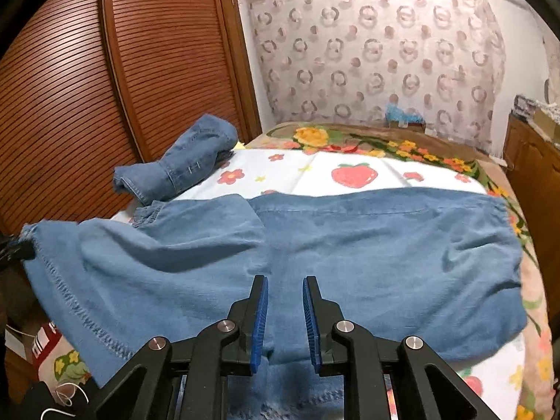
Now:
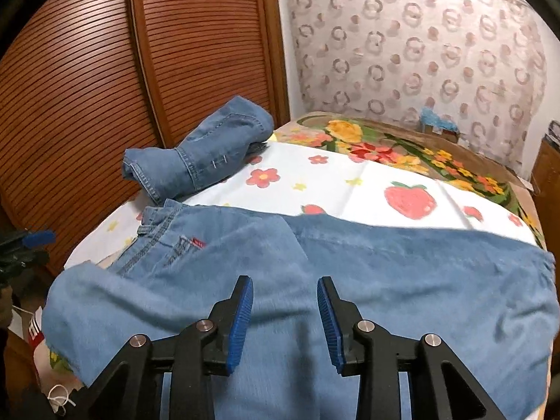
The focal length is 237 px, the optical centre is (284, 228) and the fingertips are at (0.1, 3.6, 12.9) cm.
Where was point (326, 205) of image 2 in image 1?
[280, 188]
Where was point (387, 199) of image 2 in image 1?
[333, 177]
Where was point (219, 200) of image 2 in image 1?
[196, 197]
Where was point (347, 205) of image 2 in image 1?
[297, 185]
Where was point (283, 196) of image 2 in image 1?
[247, 187]
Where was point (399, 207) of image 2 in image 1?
[343, 182]
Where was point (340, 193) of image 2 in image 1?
[292, 179]
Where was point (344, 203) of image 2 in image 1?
[294, 184]
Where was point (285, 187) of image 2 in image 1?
[248, 181]
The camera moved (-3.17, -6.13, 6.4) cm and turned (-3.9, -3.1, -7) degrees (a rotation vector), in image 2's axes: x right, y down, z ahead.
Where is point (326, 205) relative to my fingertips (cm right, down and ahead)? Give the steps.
Match in image 1: (280, 188)
Lens distortion: small
Without the rotation = (280, 188) rotated by (3.9, 3.1, 7) degrees = (299, 172)
Parallax in y = 172 - 205 = -33 px
Pixels from centre = 172 - 228 = -56 px
Depth = (focal length * move down - pixels from centre * move ahead) / parallax = (237 * (-6.13) - (-56) * 6.4) / (-33) = (-1452.81 - (-358.4)) / (-33) = -1094.41 / (-33) = 33.2 cm
Right of the camera = (x - centre x) * depth / focal length = (326 - 284) * 33.2 / 237 = 5.9 cm
Down from the camera = (y - centre y) * depth / focal length = (205 - 228) * 33.2 / 237 = -3.2 cm
From the fingertips = (right, down, depth) - fingertips = (5.9, -3.2, 33.2) - (0.1, 3.6, 12.9) = (5.8, -6.8, 20.3) cm
If I closed now, would that point be between the fingertips? no
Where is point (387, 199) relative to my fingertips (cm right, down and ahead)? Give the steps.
Match in image 1: (333, 177)
Lens distortion: small
Without the rotation = (333, 177) rotated by (3.9, 3.1, 7) degrees = (355, 166)
Parallax in y = 166 - 199 = -33 px
Pixels from centre = 166 - 228 = -62 px
Depth = (focal length * move down - pixels from centre * move ahead) / parallax = (237 * (-6.13) - (-62) * 6.4) / (-33) = (-1452.81 - (-396.8)) / (-33) = -1056.01 / (-33) = 32.0 cm
Right of the camera: about 15.0 cm
Down from the camera: about -4.2 cm
From the fingertips = (right, down, depth) - fingertips = (15.0, -4.2, 32.0) - (0.1, 3.6, 12.9) = (14.9, -7.8, 19.1) cm
If I closed now, would that point be between the fingertips? no
